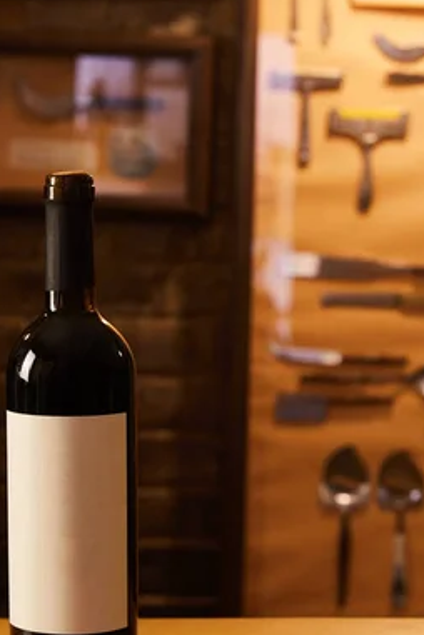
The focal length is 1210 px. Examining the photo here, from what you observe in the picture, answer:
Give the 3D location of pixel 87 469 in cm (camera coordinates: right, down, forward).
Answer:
(-8, 10, 81)

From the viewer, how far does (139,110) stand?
2.21 m

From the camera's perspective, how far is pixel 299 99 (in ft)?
7.15

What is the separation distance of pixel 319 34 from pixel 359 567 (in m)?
0.96

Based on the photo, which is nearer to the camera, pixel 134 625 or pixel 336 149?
pixel 134 625

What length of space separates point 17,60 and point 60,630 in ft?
5.15

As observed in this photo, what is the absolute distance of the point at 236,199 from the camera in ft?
7.15

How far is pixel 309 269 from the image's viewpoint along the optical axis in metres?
2.18

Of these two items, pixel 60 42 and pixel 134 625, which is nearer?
pixel 134 625

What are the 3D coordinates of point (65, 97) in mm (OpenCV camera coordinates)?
(-263, -397, 2214)

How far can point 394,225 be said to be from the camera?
7.16ft

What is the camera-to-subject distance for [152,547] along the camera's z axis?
2204 mm

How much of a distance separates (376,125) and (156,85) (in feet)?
1.32

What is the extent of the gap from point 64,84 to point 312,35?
1.49 ft

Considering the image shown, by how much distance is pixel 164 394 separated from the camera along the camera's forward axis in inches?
86.8

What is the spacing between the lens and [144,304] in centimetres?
220

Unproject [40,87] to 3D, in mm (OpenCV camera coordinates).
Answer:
(-308, -414, 2214)

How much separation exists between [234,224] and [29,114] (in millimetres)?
424

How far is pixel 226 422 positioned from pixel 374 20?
0.77m

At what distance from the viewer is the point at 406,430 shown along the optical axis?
7.16 feet
